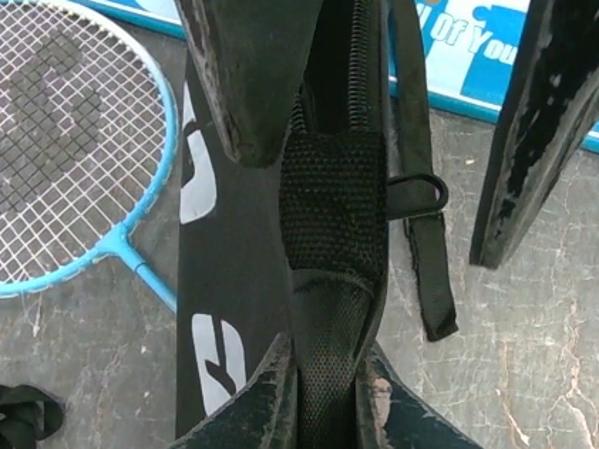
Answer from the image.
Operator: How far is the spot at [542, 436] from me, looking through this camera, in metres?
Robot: 0.320m.
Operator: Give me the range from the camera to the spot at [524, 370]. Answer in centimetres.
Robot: 33.4cm.
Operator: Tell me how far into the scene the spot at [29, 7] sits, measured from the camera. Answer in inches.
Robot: 17.8in.
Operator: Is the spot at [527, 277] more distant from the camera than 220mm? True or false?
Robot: True.
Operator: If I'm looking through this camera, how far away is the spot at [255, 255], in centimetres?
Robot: 20.1cm.
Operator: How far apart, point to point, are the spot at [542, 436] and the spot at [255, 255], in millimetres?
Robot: 216mm.
